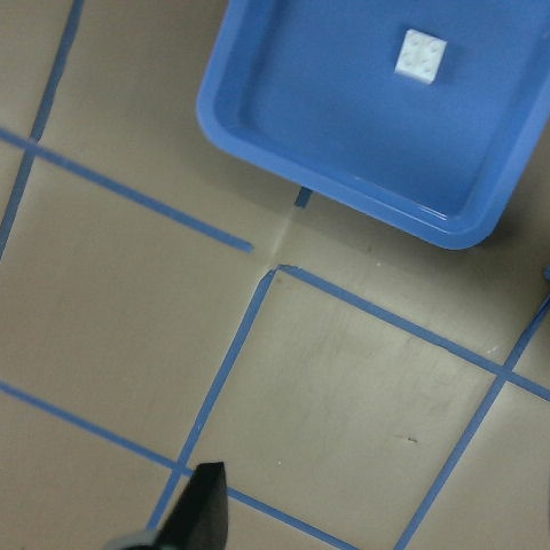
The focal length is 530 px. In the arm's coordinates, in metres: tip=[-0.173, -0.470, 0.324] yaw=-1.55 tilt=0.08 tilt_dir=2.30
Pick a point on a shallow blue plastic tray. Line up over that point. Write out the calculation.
Shallow blue plastic tray: pixel (305, 97)
Spot straight below the gripper: (389, 279)
Offset right in the image ≈ -0.071 m
Offset up in the image ≈ 0.160 m
Image right, in the arm's axes = (cos(yaw), sin(yaw)) = (cos(-1.55), sin(-1.55)) = (0.021, -1.000)
Image up, in the arm's axes = (-sin(yaw), cos(yaw)) = (1.000, 0.021)
Move = offset right × image right + offset up × image up = -0.071 × (0.021, -1.000) + 0.160 × (1.000, 0.021) = (0.159, 0.074) m
Goal = tip + move = (-0.173, -0.470) + (0.159, 0.074) = (-0.014, -0.396) m
Length of the move = √(0.159² + 0.074²) = 0.175 m
Lined up already (within 0.02 m)? 0.175 ≥ 0.02, so no
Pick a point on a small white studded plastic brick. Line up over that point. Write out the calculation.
Small white studded plastic brick: pixel (422, 50)
Spot straight below the gripper: (389, 279)
Offset right in the image ≈ 0.027 m
Offset up in the image ≈ 0.189 m
Image right, in the arm's axes = (cos(yaw), sin(yaw)) = (cos(-1.55), sin(-1.55)) = (0.021, -1.000)
Image up, in the arm's axes = (-sin(yaw), cos(yaw)) = (1.000, 0.021)
Move = offset right × image right + offset up × image up = 0.027 × (0.021, -1.000) + 0.189 × (1.000, 0.021) = (0.190, -0.023) m
Goal = tip + move = (-0.173, -0.470) + (0.190, -0.023) = (0.017, -0.493) m
Length of the move = √(0.190² + (-0.023)²) = 0.191 m
Lined up already (within 0.02 m)? 0.191 ≥ 0.02, so no
